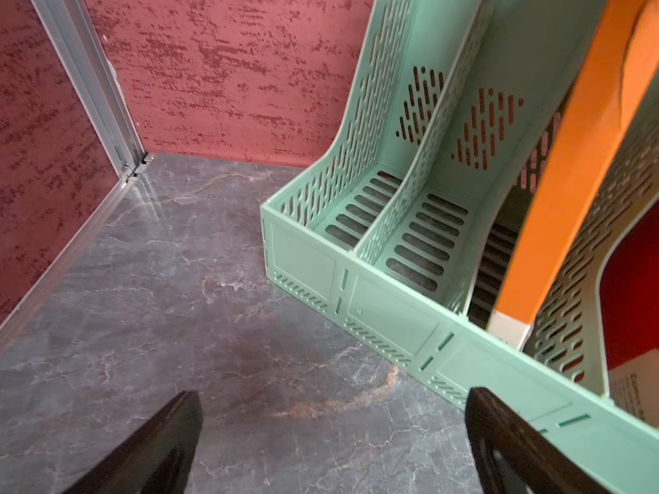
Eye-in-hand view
Work out how far the surface at column 245, row 407 is from the camera's viewpoint. Report lengths in mm. Return JSON.
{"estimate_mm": 208}
Work out how far the surface at column 511, row 279 is from the camera's viewpoint. Report lengths in mm. Return JSON.
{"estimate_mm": 152}
Work out how far the surface at column 95, row 315 is from the camera's viewpoint. Report lengths in mm. Return JSON.
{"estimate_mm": 241}
Work out how far the surface at column 321, row 428 is from the camera's viewpoint. Report lengths in mm. Return JSON.
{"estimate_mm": 204}
